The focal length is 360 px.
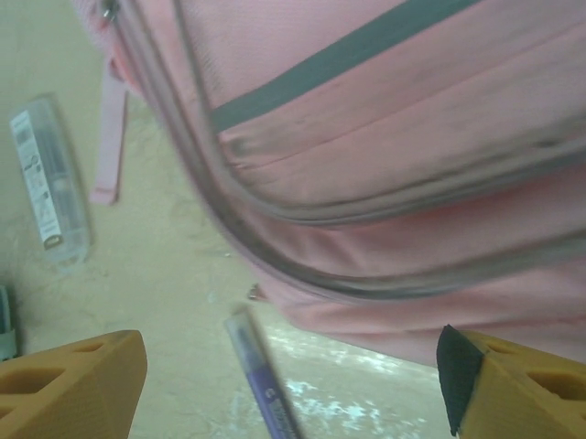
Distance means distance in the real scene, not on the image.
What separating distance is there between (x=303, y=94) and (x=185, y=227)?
0.531ft

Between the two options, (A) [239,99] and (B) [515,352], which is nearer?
(B) [515,352]

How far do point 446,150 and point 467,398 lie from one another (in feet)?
0.212

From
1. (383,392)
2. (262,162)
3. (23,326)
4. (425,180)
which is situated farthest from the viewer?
(23,326)

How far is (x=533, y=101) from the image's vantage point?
9.5 cm

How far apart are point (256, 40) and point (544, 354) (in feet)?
0.415

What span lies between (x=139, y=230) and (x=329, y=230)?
0.627 feet

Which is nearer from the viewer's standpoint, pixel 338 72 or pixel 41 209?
pixel 338 72

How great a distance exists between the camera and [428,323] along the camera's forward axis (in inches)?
5.04

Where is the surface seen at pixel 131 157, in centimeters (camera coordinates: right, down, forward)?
(-11.9, -4.4, 26.8)

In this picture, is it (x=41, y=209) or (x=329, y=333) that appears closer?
(x=329, y=333)

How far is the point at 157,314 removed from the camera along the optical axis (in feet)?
0.887

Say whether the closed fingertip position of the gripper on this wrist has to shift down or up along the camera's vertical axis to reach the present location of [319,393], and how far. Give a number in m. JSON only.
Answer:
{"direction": "down", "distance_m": 0.076}

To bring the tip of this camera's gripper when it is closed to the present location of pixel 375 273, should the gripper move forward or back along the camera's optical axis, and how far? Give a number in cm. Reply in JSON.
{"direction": "forward", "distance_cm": 2.5}

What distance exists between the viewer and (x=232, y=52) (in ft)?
0.439

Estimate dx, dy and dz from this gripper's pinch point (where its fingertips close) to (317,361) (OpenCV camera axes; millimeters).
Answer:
(16, 55, 128)

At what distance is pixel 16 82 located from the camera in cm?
31.4

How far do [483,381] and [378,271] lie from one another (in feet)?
0.160

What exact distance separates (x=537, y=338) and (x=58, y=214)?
30.8 centimetres

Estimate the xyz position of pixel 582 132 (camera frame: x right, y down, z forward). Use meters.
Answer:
(0.074, -0.022, 0.091)

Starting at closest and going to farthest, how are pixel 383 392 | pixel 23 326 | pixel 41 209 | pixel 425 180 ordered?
pixel 425 180 < pixel 383 392 < pixel 41 209 < pixel 23 326

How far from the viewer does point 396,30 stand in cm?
10.9

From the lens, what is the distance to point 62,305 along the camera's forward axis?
12.31 inches

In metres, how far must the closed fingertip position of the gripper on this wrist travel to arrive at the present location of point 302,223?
0.044

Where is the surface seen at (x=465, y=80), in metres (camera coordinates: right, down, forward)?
(0.050, -0.039, 0.102)

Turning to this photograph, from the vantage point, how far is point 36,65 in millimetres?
302

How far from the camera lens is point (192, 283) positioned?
255 mm
